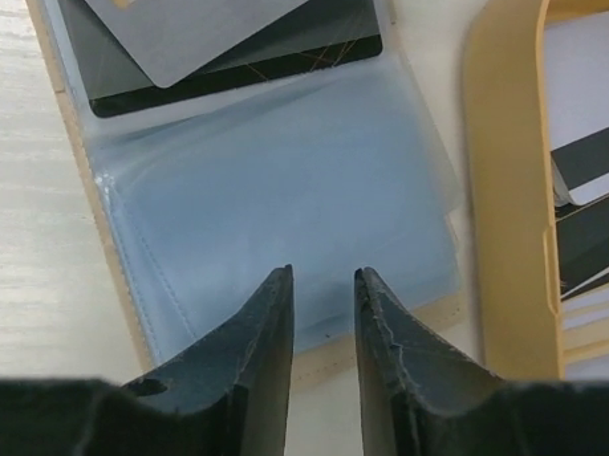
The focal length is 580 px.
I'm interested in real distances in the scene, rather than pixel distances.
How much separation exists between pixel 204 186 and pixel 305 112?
36 millimetres

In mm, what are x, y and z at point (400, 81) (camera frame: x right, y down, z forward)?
(29, -45, 173)

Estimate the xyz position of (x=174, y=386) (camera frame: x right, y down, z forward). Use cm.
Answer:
(-1.7, 2.0, 7.5)

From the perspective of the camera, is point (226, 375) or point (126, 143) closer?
point (226, 375)

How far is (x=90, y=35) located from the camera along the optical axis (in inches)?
5.80

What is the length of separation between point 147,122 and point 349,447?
12.0 centimetres

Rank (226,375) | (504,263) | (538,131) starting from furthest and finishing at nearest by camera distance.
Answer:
(504,263)
(538,131)
(226,375)

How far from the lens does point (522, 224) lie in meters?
0.165

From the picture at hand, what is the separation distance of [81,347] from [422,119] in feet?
0.391

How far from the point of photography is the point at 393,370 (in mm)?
81

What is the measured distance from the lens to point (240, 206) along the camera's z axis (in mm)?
162

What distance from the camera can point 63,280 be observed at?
158mm

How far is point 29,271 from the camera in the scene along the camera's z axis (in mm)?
156

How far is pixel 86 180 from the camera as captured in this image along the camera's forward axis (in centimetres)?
15.6

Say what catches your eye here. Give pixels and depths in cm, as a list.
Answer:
- card holder (273,186): 16.4 cm
- black card (300,39): 16.3 cm
- oval wooden tray (507,157): 16.6 cm

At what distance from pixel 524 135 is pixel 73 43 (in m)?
0.123

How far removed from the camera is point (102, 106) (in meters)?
0.150

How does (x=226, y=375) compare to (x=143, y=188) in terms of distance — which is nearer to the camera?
(x=226, y=375)
